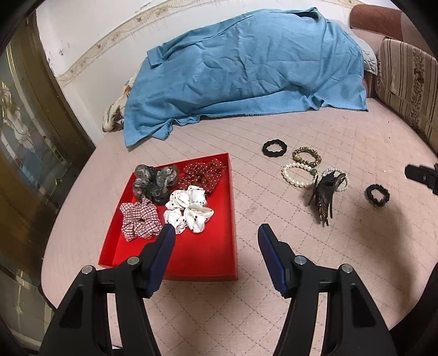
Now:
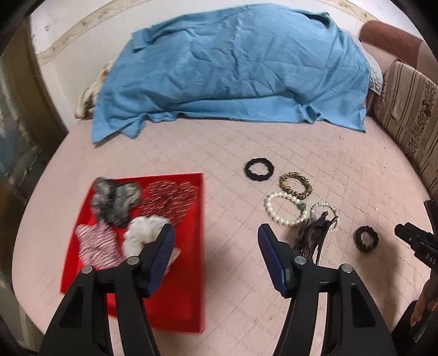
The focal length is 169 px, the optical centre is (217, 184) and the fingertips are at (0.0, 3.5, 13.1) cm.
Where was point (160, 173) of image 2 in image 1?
[192, 158]
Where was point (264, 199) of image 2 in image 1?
[281, 170]
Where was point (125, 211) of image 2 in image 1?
[165, 186]
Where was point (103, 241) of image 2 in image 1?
[146, 212]
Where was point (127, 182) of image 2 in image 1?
[165, 167]
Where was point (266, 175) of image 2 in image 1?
[280, 151]
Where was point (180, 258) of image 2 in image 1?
[214, 219]
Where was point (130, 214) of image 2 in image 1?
[169, 190]
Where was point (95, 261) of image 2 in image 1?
[138, 230]
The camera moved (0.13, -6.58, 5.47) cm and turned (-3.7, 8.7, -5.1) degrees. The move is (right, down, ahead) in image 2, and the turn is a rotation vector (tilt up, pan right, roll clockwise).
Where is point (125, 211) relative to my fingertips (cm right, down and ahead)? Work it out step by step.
Same point in image 1: (165, 186)
Lens distortion: too large to triangulate
Depth by eye: about 22.7 cm
Right of the camera: about -14.0 cm
Down from the camera: about 4.2 cm
From the fingertips = (right, down, depth) - fingertips = (-14.0, 4.2, 22.7) - (0.0, 3.5, 13.1) = (-14.0, 0.7, 9.6) cm
Would closing now pinch that exact spot? no
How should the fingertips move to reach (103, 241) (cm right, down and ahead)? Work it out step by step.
Same point in image 1: (146, 212)
Lens distortion: too large to triangulate
Depth by eye: about 19.7 cm
Right of the camera: about -16.8 cm
Down from the camera: about 8.5 cm
From the fingertips = (right, down, depth) - fingertips = (-16.8, 8.5, 19.7) - (0.0, 3.5, 13.1) = (-16.8, 5.0, 6.6) cm
Would closing now pinch that exact spot? no
